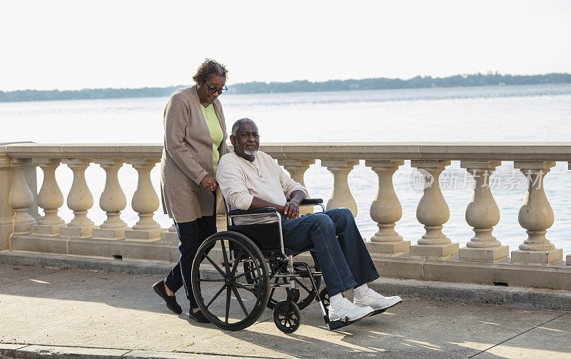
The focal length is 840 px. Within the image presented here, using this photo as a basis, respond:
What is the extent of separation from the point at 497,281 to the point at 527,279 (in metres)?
0.21

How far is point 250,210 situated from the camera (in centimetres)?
508

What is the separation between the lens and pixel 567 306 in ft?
17.6

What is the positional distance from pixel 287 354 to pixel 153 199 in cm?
293

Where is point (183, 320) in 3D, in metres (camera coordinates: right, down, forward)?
(-0.67, 0.93, 5.55)

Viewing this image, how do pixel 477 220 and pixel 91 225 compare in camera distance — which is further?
pixel 91 225

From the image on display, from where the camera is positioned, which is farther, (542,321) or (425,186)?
(425,186)

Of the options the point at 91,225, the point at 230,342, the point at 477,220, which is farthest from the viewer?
the point at 91,225

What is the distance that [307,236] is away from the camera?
5.08m

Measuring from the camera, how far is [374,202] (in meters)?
6.37

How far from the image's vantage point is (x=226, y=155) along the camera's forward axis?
5320 millimetres

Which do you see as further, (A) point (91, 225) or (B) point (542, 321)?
(A) point (91, 225)

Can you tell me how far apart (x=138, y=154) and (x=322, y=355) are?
3112 mm

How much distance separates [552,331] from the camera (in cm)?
493

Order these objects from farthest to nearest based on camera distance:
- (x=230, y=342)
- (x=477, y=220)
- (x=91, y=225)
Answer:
(x=91, y=225) > (x=477, y=220) > (x=230, y=342)

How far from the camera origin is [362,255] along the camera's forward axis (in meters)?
5.23

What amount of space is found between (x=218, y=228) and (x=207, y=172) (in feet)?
5.24

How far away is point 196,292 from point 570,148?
2.58 metres

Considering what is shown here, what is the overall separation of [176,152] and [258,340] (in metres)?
1.29

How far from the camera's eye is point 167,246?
281 inches

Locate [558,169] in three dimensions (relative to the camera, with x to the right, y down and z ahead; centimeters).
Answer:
(783, -29, 2422)

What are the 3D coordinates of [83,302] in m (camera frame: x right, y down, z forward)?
(-1.46, 0.90, 6.12)

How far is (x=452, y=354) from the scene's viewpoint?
456 cm
